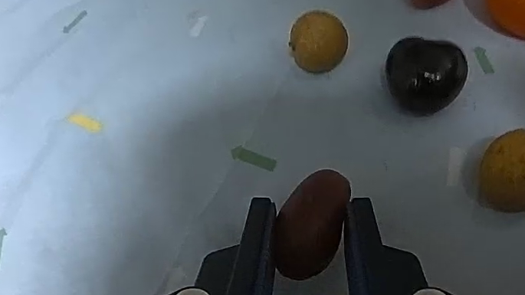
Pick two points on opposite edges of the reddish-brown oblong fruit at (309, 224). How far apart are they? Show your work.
Real size ≈ 3.0 cm
Opposite edges: (296, 279), (323, 169)
Size in the image = √((323 - 296)² + (279 - 169)²) = 113 px
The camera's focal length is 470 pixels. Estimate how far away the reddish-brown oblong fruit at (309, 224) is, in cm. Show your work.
Distance = focal length · real size / size in the image = 470 · 3.0 / 113 = 12.5 cm
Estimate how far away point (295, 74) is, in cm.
17.7
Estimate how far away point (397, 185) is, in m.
0.145
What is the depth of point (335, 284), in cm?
12.4
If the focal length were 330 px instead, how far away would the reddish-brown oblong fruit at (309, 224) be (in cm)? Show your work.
Distance = focal length · real size / size in the image = 330 · 3.0 / 113 = 8.8 cm
